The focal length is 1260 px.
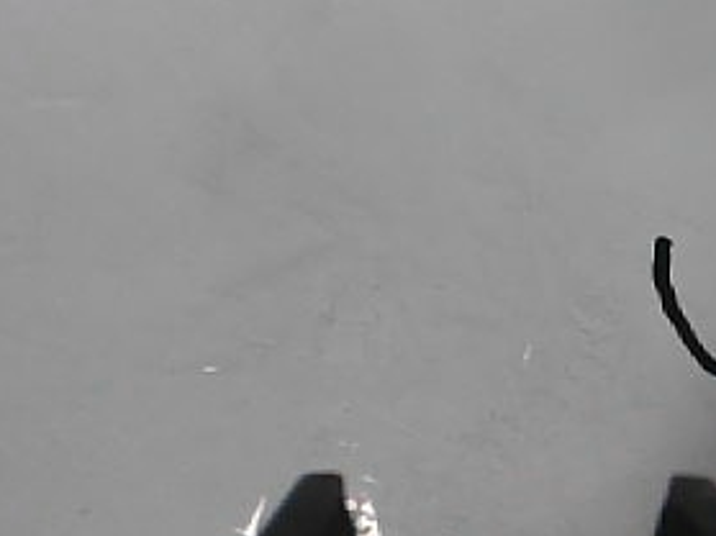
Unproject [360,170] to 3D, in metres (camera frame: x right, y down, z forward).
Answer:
(0.001, -0.022, 0.291)

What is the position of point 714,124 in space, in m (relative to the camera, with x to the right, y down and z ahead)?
(0.096, -0.039, 0.334)

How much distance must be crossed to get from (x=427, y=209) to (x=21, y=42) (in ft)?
0.310

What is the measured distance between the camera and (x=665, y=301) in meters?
0.315

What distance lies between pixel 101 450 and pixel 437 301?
80 mm

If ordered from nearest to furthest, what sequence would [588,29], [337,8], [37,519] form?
1. [37,519]
2. [337,8]
3. [588,29]

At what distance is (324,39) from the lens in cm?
29.6

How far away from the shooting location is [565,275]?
305mm

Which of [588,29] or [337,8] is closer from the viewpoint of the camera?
[337,8]

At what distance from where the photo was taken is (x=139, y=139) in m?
0.274

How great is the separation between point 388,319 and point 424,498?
0.040m

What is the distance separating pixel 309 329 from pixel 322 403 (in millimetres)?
16

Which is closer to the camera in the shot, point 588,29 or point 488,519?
point 488,519

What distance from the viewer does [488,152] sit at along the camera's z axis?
0.305 m

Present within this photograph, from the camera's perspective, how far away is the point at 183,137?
27.7 cm

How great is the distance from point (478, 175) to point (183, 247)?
0.074 m

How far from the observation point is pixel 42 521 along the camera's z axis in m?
0.251

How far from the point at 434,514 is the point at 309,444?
3.2 cm

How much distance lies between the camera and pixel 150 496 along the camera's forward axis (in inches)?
10.20

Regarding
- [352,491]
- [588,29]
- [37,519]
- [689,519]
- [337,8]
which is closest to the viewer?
[689,519]

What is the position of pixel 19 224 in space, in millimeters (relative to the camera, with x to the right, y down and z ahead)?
(-66, -9, 261)

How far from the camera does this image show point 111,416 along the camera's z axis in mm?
260

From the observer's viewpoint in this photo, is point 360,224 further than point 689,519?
Yes
